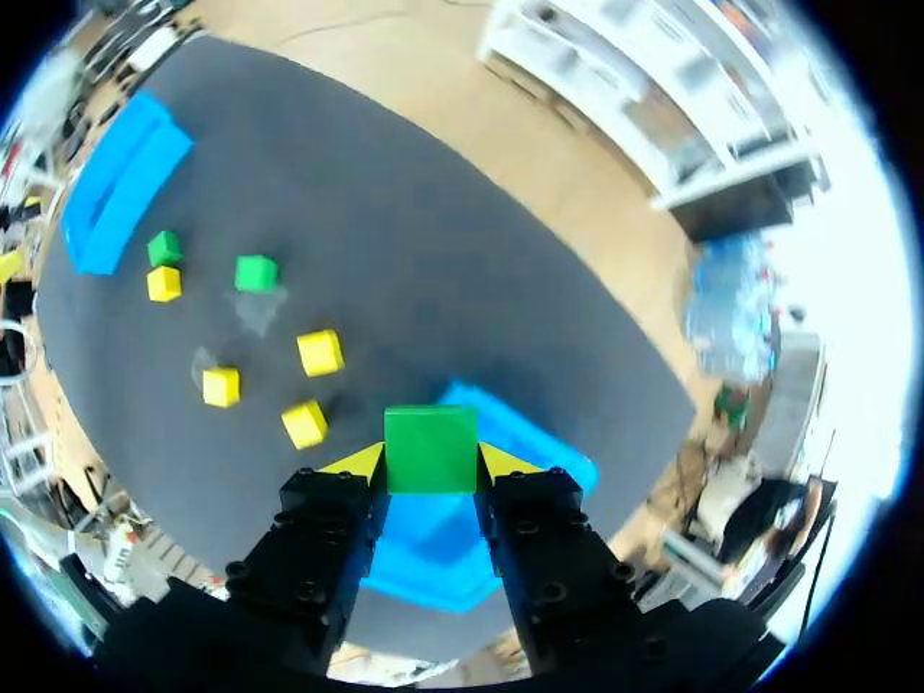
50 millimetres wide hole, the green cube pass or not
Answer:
Yes.
